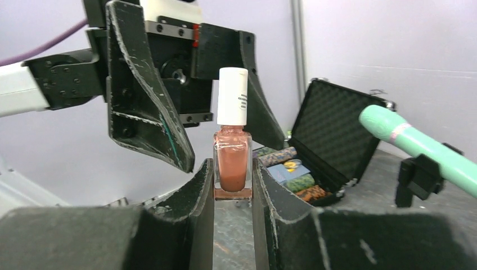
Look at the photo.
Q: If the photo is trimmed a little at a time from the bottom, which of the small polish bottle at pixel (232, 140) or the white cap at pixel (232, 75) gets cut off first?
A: The small polish bottle.
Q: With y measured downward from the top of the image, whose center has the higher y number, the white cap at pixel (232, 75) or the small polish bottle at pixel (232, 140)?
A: The small polish bottle.
